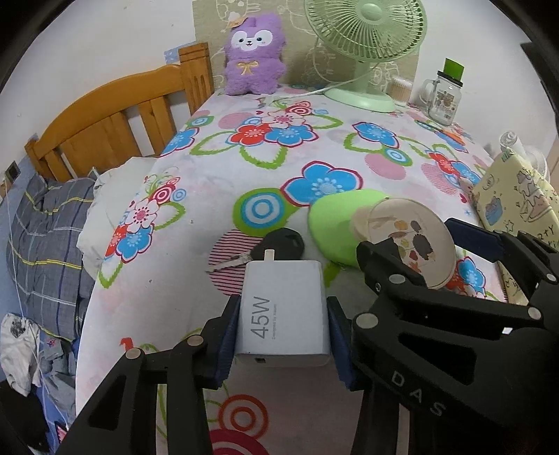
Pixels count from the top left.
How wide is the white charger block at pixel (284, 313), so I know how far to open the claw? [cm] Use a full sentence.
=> A grasp on the white charger block at pixel (284, 313) requires a jaw opening of about 4.2 cm.
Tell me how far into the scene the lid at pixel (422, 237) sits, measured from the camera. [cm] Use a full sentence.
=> The distance between the lens and the lid at pixel (422, 237) is 12.1 cm.
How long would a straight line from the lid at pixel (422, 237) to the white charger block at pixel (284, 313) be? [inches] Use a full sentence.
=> The distance of the lid at pixel (422, 237) from the white charger block at pixel (284, 313) is about 4.0 in.
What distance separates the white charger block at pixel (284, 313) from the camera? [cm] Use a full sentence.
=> The white charger block at pixel (284, 313) is at a depth of 9.9 cm.
